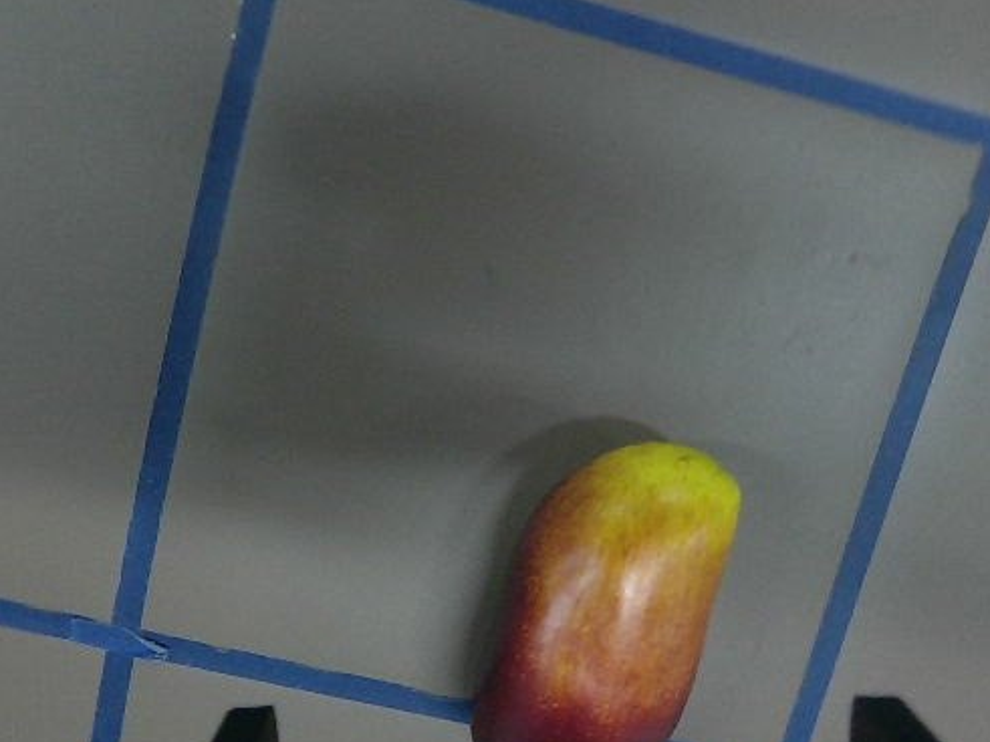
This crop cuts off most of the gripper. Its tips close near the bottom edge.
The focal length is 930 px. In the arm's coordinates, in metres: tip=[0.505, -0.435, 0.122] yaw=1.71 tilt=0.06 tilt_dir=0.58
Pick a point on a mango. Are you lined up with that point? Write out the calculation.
Mango: at (626, 549)
Spot straight below the gripper: (516, 497)
Gap right in the picture: about 0.030 m
Gap up in the picture: about -0.008 m
Picture right, in the arm's axes = (cos(yaw), sin(yaw)) = (cos(1.71), sin(1.71)) = (-0.139, 0.990)
Picture up, in the arm's axes = (-sin(yaw), cos(yaw)) = (-0.990, -0.139)
Move = gap right * picture right + gap up * picture up = 0.030 * (-0.139, 0.990) + (-0.008) * (-0.990, -0.139) = (0.004, 0.031) m
Goal = tip + move = (0.505, -0.435) + (0.004, 0.031) = (0.509, -0.404) m
Distance to move = sqrt(0.004^2 + 0.031^2) = 0.031 m
Lined up (within 0.02 m)? 0.031 >= 0.02, so no
